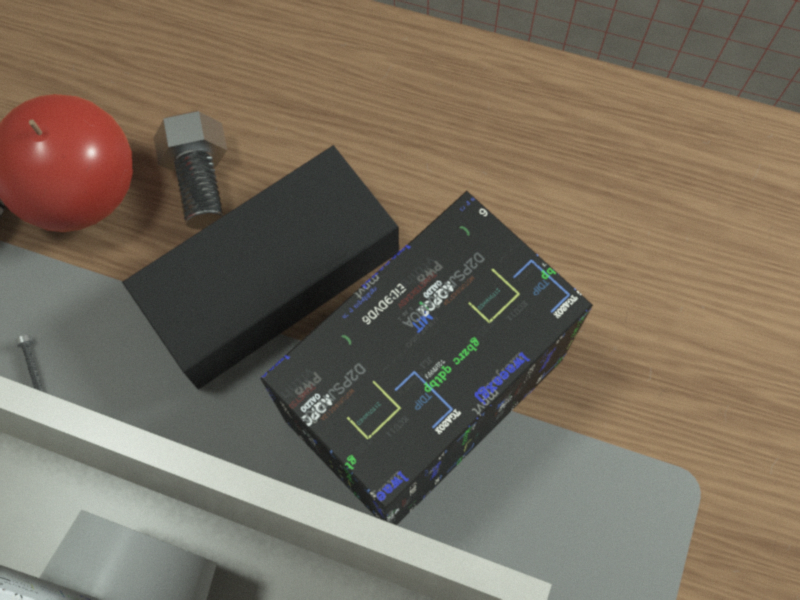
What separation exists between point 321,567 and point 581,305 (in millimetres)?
170

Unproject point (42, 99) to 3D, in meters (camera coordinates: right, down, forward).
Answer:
(-0.171, -0.096, 0.467)

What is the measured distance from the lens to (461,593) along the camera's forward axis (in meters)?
0.327

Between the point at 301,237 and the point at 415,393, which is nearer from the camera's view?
the point at 415,393

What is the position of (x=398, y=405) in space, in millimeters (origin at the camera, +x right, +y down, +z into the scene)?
(-1, 42, 385)

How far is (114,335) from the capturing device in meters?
0.486

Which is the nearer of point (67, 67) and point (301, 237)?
point (301, 237)

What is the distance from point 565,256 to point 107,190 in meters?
0.229

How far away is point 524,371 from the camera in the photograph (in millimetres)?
389

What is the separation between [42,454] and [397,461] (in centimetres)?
19.0

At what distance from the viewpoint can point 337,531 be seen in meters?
0.288

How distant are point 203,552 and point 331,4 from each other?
305 millimetres

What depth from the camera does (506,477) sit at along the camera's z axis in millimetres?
461

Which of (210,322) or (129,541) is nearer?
(129,541)

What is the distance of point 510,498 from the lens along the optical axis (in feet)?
1.504

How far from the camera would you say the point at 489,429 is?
453 millimetres

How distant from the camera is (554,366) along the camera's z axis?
1.539ft
